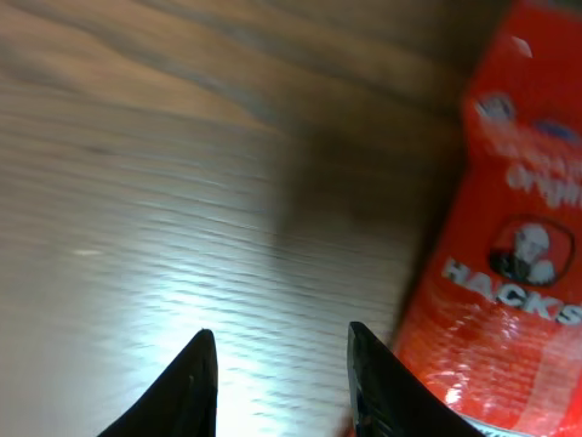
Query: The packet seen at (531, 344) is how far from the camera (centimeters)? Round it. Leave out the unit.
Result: 10
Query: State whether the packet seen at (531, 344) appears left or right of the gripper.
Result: right
